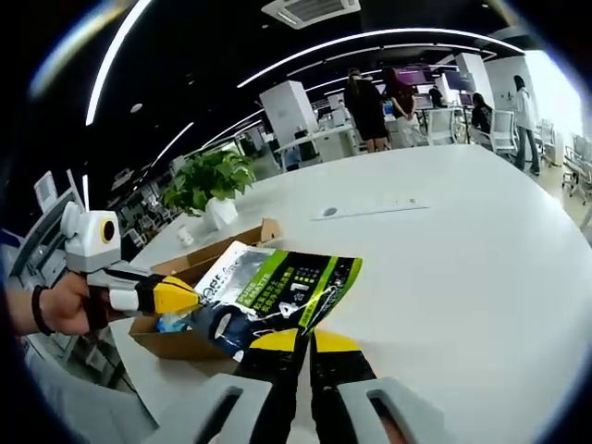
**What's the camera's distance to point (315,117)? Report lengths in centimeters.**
Around 515.1 cm.

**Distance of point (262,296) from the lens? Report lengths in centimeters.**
Around 15.6 cm.

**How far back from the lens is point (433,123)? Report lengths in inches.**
Around 64.7 in.

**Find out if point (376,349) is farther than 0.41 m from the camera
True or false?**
False.

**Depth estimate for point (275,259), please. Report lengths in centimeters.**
Around 18.9 cm.

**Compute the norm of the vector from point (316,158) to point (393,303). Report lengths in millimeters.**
Around 4645 mm.

